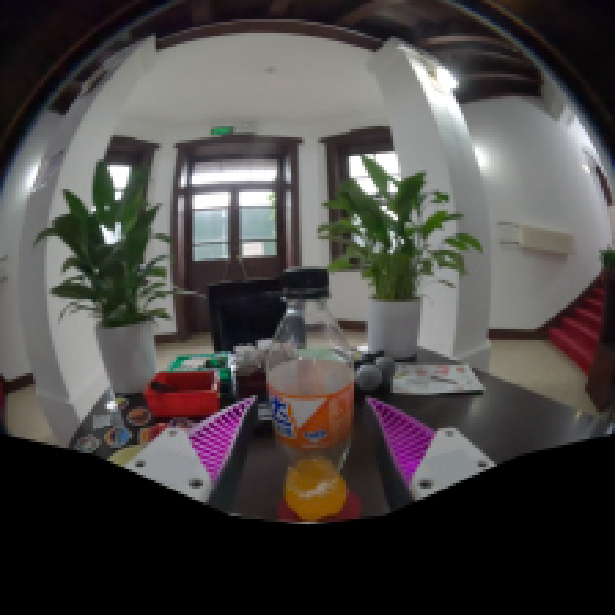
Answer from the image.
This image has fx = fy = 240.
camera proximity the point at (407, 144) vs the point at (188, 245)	The point at (407, 144).
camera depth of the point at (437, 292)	1190 millimeters.
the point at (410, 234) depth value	607 millimeters.
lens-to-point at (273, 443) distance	313 millimeters.
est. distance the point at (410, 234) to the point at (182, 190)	3401 millimeters.
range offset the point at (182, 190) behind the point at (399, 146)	1560 millimeters.
